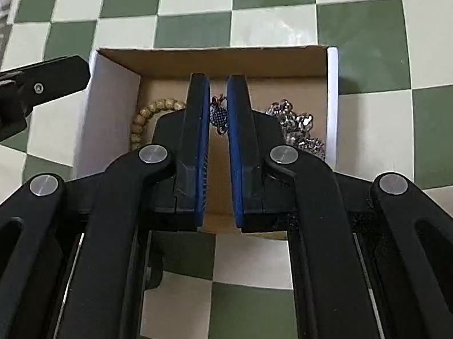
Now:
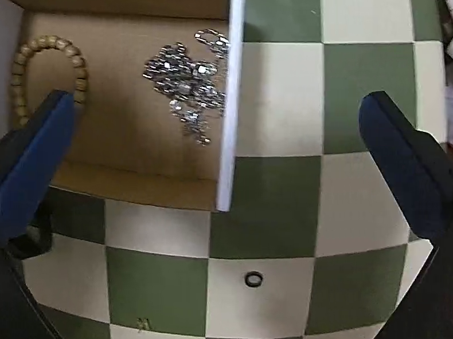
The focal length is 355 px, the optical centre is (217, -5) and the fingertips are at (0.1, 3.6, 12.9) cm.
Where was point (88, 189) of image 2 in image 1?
[205, 226]
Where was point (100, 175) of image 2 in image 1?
[210, 218]
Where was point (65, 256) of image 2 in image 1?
[172, 292]
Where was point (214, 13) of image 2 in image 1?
[313, 72]
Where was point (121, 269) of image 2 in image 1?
[224, 303]
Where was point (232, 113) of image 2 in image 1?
[332, 158]
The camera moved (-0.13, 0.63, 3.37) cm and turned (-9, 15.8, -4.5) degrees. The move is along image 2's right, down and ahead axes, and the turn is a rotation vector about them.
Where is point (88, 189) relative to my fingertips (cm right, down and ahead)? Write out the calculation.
In image 1: (205, 226)
Lens distortion: too large to triangulate
Depth: about 15.9 cm
Right of the camera: about -6.9 cm
Down from the camera: about 10.4 cm
Offset = (right, down, depth) - fingertips = (-6.9, 10.4, 15.9) - (0.1, 3.6, 12.9) = (-7.0, 6.8, 3.0) cm
If I closed now, would that point be between the fingertips? no
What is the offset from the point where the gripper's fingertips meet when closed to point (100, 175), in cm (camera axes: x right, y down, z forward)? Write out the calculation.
In image 1: (210, 218)
Lens distortion: too large to triangulate
Depth: about 19.5 cm
Right of the camera: about -7.4 cm
Down from the camera: about 11.5 cm
Offset = (right, down, depth) - fingertips = (-7.4, 11.5, 19.5) - (0.1, 3.6, 12.9) = (-7.5, 7.9, 6.6) cm
If I closed now, would that point be between the fingertips? no
